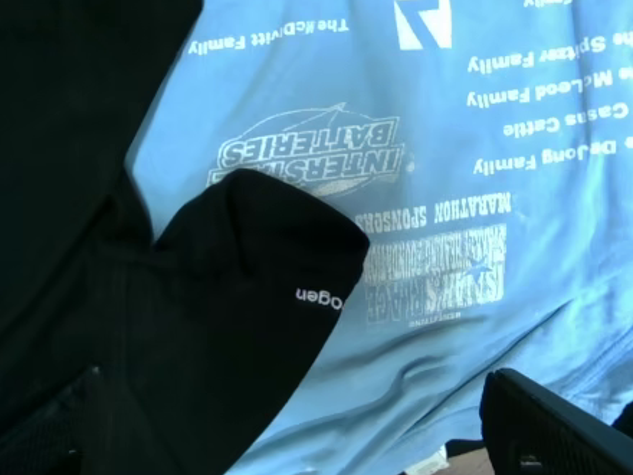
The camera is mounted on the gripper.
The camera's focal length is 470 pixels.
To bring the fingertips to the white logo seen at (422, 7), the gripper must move 7 cm to the right, 7 cm up and 23 cm forward.
